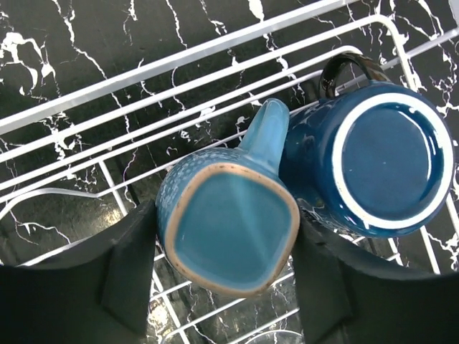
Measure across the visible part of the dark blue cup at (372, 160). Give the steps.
Actual span ≈ 9.1 cm
Opposite edges: (303, 111), (439, 208)
Span in pixels = √((439 − 303)² + (208 − 111)²) = 167 px
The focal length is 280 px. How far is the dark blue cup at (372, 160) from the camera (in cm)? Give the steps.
Distance = focal length × actual span ÷ span in pixels = 280 × 9.1 ÷ 167 = 15.3 cm
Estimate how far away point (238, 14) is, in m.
0.229
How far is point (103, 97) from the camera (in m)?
0.218
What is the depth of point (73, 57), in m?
0.213
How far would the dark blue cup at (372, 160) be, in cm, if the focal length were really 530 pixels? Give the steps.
Distance = focal length × actual span ÷ span in pixels = 530 × 9.1 ÷ 167 = 28.9 cm
